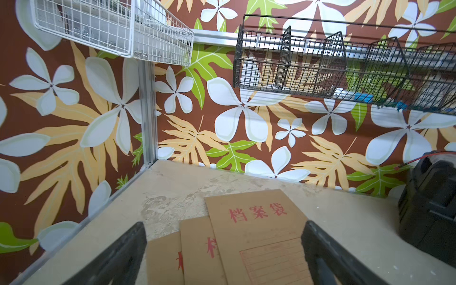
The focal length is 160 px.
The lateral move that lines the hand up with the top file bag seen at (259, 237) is seven centimetres to the right.
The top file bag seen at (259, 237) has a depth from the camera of thirty-four centimetres.
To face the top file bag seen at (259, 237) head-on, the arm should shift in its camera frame down.
